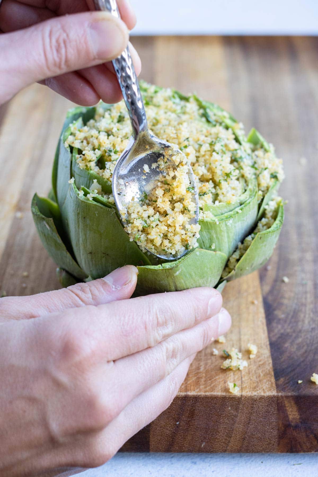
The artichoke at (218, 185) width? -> about 11.2cm
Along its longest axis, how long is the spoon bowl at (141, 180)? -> about 5.5cm
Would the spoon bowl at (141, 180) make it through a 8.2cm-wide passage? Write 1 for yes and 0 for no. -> 1
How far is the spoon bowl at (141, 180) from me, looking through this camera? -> about 30.7cm
